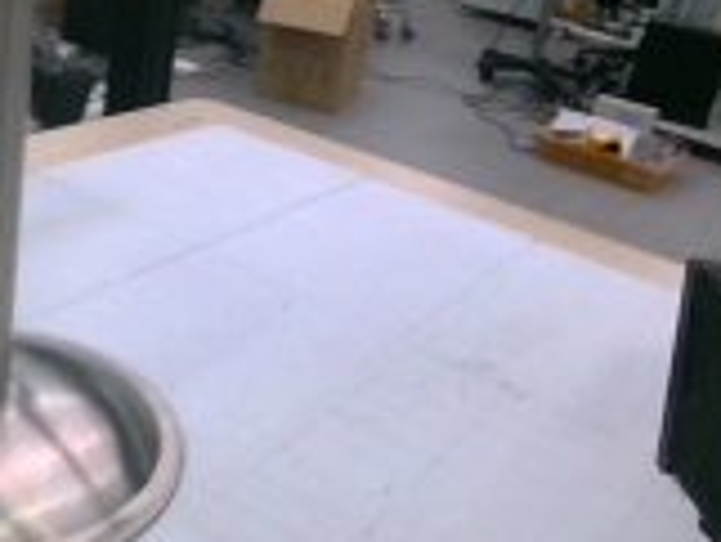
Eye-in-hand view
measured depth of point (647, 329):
21.6 inches.
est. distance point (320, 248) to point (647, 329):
7.1 inches.
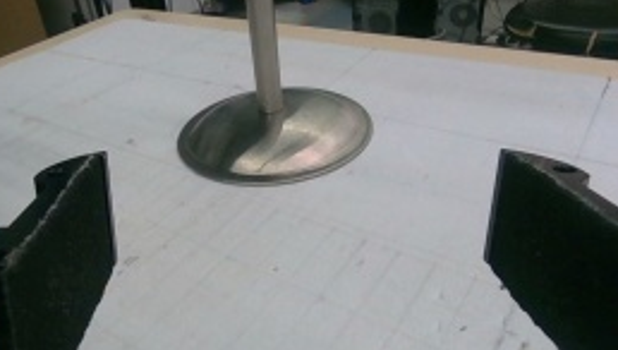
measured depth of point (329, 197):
12.8 inches.
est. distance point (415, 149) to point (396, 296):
5.3 inches.
